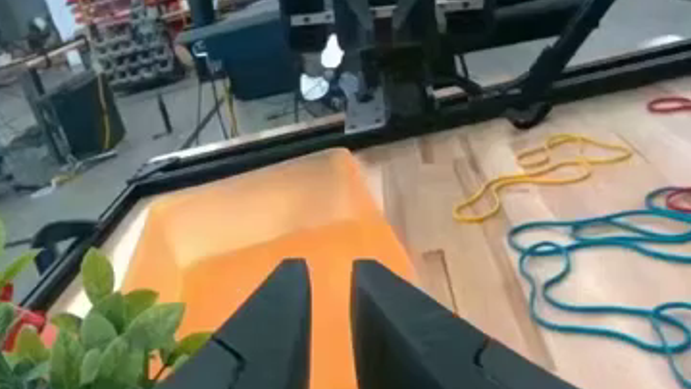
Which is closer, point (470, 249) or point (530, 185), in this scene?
point (470, 249)

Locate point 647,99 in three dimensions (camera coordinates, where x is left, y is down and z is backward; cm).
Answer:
(-22.7, -7.3, -49.8)

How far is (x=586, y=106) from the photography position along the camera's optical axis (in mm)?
507

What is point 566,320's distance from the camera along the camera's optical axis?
31.4 centimetres

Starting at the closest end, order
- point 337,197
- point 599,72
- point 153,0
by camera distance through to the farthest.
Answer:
point 337,197 < point 599,72 < point 153,0

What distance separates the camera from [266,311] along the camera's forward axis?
8.3cm

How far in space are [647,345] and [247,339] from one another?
0.264 metres

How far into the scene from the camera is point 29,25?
3710 mm

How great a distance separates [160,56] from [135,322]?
3802 mm

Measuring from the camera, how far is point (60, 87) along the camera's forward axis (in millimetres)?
3351

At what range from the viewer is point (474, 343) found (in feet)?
0.249

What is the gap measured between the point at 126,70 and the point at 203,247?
362.1 cm

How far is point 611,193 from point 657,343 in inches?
5.00

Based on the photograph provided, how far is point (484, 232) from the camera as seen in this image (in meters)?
0.394

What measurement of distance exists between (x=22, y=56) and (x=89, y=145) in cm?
85.5

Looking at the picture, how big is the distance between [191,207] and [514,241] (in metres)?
0.261

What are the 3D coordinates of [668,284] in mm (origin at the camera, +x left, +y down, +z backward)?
(-154, 43, -320)

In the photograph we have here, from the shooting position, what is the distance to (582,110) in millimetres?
501

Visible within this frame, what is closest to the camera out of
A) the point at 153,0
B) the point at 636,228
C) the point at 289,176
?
the point at 636,228

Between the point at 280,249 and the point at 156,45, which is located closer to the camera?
the point at 280,249

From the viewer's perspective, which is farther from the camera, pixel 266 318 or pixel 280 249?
pixel 280 249

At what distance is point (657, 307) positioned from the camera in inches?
12.18

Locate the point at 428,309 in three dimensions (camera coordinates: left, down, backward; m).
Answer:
(-0.011, 0.015, -0.087)
